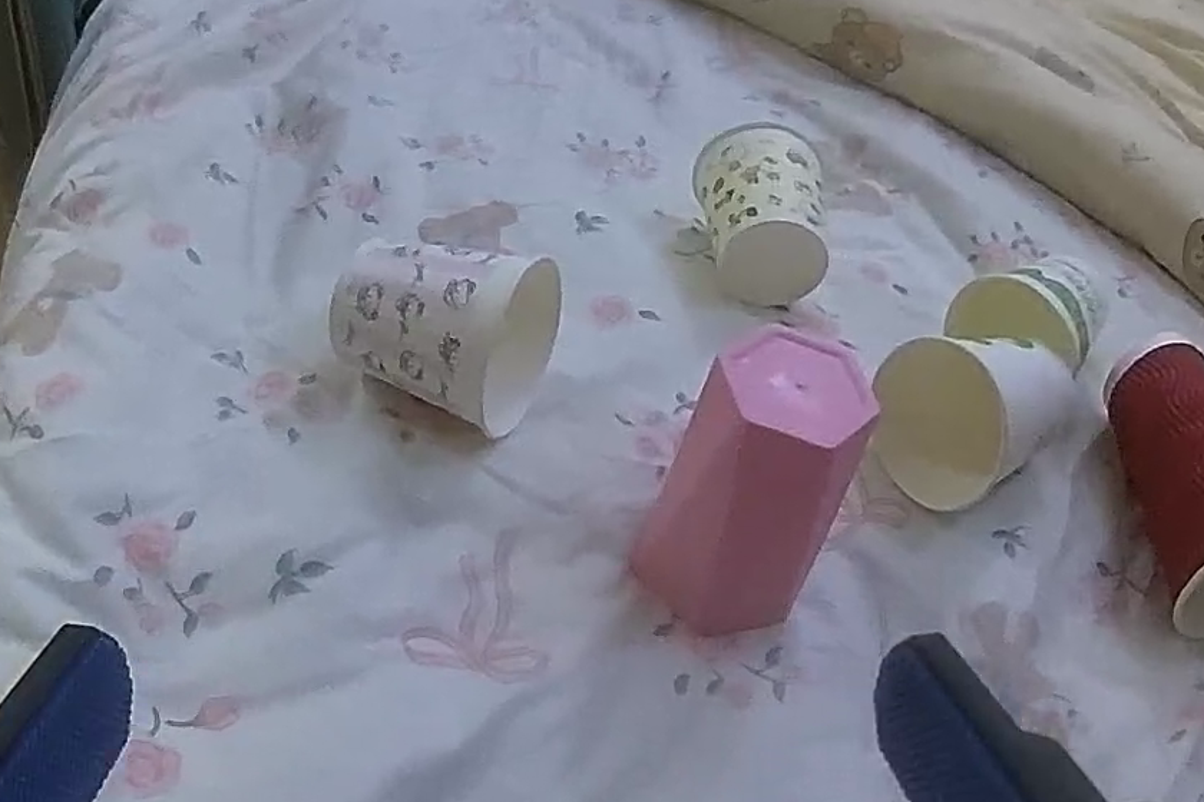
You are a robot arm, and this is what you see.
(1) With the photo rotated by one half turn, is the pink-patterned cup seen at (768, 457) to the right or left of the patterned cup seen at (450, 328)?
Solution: Left.
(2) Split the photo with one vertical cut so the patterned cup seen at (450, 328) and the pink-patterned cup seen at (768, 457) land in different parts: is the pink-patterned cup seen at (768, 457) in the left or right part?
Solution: Right.
